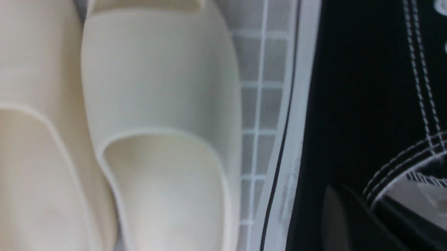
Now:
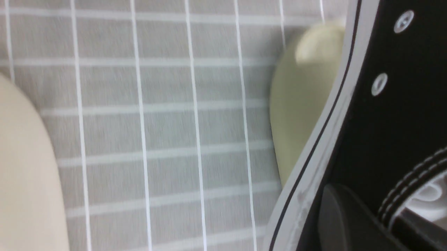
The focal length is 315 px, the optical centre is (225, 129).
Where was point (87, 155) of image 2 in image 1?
[263, 85]
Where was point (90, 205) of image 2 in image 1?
[261, 132]
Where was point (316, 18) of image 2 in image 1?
out of view
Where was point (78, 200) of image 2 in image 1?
[251, 127]
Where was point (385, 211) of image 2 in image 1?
on the gripper
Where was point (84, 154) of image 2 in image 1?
[261, 83]
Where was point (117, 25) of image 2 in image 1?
out of view
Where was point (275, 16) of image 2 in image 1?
out of view
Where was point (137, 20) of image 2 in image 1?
out of view
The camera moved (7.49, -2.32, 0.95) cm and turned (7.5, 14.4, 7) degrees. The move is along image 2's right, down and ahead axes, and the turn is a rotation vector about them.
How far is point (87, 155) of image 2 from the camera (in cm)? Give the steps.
Match in image 1: (263, 85)
Lens distortion: small
Without the rotation = (263, 85) rotated by (-7.5, -14.4, -7) degrees = (180, 127)
Shift in x = 180 - 87 = 93 px
Pixels from centre = 180 - 225 = -45 px
Depth = (focal length * move right - pixels from centre * move ahead) / shift = (315 * 7.49 - (-45) * 0.95) / 93 = (2359.35 - (-42.75)) / 93 = 2402.1 / 93 = 25.8 cm
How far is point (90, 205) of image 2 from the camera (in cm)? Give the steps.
Match in image 1: (261, 132)
Lens distortion: small
Without the rotation = (261, 132) rotated by (-7.5, -14.4, -7) degrees = (184, 174)
Shift in x = 184 - 90 = 94 px
Pixels from centre = 184 - 225 = -41 px
Depth = (focal length * move right - pixels from centre * move ahead) / shift = (315 * 7.49 - (-41) * 0.95) / 94 = (2359.35 - (-38.95)) / 94 = 2398.3 / 94 = 25.5 cm
